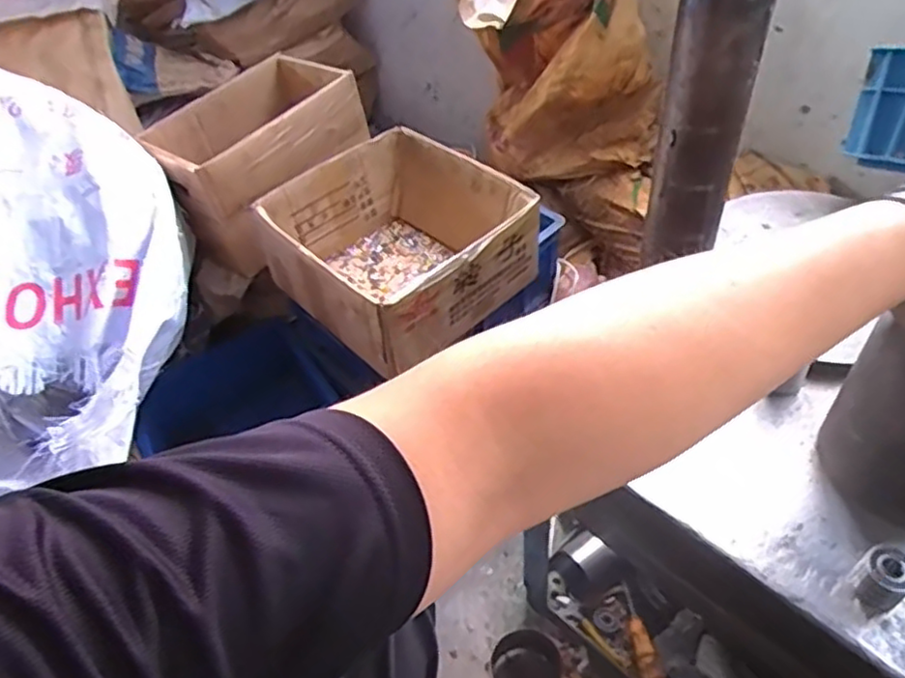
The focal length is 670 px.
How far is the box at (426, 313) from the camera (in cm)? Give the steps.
Endpoints: (298, 304), (515, 180)
Actual size ≈ 36.2 cm
Apparent size = √((515 − 298)² + (304 − 180)²) = 250 px
Depth = focal length × actual size ÷ apparent size = 670 × 36.2 ÷ 250 = 97.0 cm
